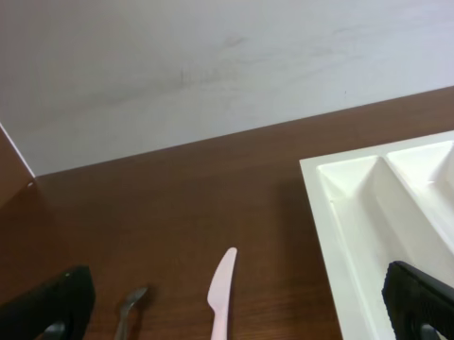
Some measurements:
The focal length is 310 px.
Would the NumPy slice img[:, img.shape[1] // 2:] include the thin metal utensil near 136,294?
no

Which direction, left or right in the image, do you nudge the thin metal utensil near 136,294 to move it farther from the pale plastic knife near 218,297?
left

